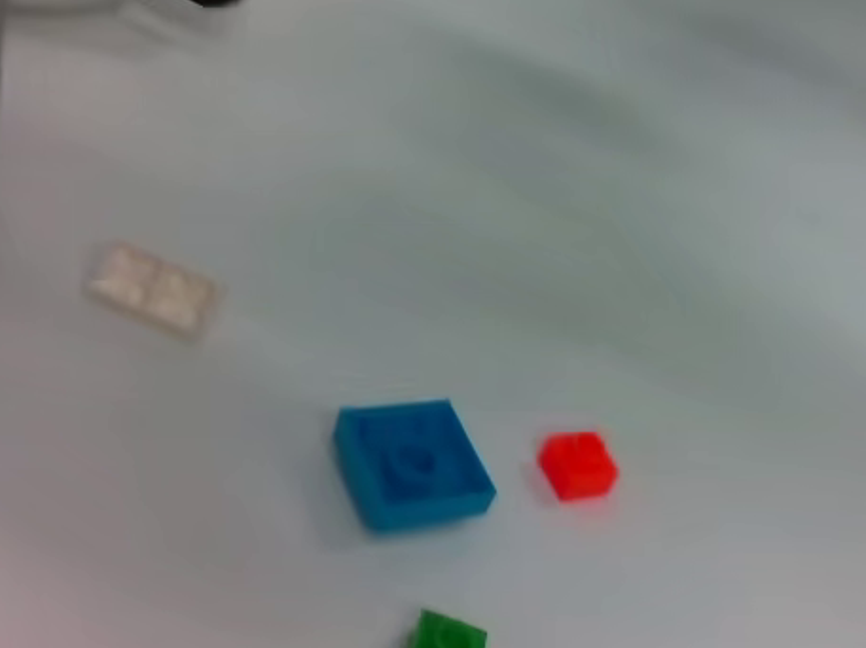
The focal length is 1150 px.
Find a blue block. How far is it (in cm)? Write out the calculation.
Pixel: (414, 474)
Opposite edges: (343, 475), (475, 451)
Span in the image = sqrt((475 - 343)^2 + (475 - 451)^2) = 134 px
Real span ≈ 3.4 cm
Distance from the camera = focal length * real span / span in the image = 1150 * 3.4 / 134 = 29.2 cm
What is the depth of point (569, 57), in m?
0.507
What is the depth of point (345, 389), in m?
0.312
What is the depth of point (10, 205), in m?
0.325
